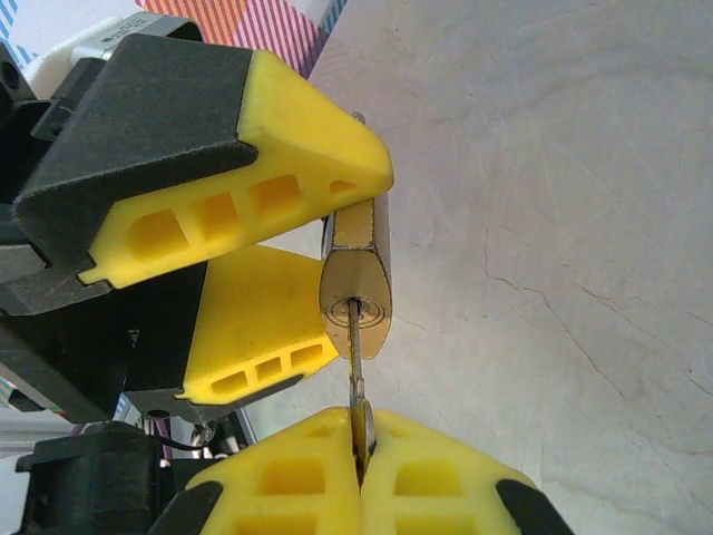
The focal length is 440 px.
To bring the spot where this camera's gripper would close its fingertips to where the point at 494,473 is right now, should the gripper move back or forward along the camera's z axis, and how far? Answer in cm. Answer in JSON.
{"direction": "back", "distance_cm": 2.7}

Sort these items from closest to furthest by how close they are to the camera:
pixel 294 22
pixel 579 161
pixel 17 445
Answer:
pixel 579 161 < pixel 294 22 < pixel 17 445

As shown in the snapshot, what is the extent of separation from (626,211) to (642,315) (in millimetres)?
49

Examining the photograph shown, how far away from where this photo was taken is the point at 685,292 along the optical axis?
0.571 feet

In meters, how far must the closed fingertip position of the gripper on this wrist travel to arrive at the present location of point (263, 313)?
0.051

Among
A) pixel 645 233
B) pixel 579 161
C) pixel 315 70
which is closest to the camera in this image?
pixel 645 233

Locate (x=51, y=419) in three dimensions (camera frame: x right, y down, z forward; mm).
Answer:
(-414, 208, 599)

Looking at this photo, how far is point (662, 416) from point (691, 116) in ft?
0.421

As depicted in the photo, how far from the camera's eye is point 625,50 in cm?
21.9

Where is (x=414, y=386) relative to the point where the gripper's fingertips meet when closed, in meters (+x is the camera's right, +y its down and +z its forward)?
(0.037, 0.035, 0.170)

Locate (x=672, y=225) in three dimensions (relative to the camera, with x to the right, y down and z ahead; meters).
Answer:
(0.136, -0.018, 0.184)

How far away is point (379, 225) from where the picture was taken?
0.095m

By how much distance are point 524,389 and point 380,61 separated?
30.0 cm

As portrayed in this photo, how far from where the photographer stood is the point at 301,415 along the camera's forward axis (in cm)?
33.6

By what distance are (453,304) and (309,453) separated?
0.197 m

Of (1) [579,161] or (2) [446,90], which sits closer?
(1) [579,161]

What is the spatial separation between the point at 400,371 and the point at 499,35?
229 mm

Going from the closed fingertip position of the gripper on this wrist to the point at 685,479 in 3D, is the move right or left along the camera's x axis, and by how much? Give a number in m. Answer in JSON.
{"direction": "right", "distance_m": 0.121}

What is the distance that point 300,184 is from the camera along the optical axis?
87 millimetres

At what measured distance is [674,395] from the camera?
16.8 cm

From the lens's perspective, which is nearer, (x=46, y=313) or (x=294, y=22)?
(x=46, y=313)

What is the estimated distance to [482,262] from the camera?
0.819 feet

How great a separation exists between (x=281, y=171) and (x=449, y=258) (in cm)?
20.0

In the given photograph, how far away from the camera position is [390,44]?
0.378 meters

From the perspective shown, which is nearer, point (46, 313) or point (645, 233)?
point (46, 313)

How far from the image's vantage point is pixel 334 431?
0.080 m

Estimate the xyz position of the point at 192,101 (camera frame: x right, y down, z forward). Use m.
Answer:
(-0.030, -0.031, 0.081)
